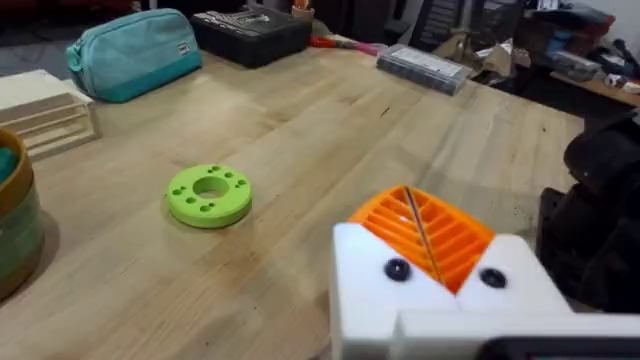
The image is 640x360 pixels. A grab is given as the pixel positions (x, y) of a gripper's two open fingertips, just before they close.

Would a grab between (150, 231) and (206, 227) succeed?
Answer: No

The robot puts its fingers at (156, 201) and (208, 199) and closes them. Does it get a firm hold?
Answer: Yes

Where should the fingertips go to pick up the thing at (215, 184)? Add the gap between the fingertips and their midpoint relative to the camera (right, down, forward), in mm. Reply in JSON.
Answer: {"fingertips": [[164, 232], [213, 193]], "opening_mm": 72, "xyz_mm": [-132, 29, 380]}

